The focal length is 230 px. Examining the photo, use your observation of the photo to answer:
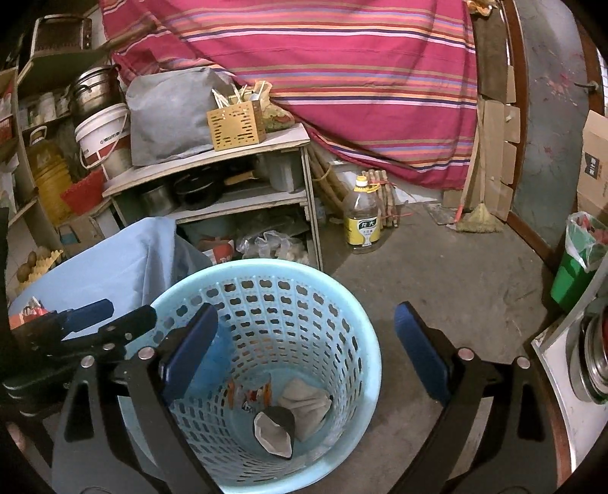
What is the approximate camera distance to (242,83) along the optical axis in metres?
0.780

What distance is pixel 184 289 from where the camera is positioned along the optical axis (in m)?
0.250

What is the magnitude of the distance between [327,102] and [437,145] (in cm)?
60.8

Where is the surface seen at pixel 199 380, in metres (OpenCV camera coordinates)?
(-0.146, 0.193, 0.264)

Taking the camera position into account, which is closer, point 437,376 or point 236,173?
point 437,376

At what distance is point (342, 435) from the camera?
12.7cm

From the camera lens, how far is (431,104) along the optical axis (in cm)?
85.4

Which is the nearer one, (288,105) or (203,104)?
(203,104)

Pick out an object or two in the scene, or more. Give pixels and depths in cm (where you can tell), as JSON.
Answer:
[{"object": "cup", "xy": [276, 429], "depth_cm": 22.6}, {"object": "basket", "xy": [353, 304], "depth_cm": 20.7}, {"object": "green bin", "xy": [574, 274]}]

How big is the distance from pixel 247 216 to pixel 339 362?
856 millimetres

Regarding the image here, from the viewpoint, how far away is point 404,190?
1241 mm

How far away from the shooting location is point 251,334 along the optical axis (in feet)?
1.081

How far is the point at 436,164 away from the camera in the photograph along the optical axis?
1056 mm

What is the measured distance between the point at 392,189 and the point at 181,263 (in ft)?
3.680

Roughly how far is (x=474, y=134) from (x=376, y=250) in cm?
89.6

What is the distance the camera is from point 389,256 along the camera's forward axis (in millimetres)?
996

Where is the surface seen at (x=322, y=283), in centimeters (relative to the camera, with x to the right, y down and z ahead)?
(1.9, 4.3, 24.1)

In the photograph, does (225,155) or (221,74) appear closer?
(225,155)
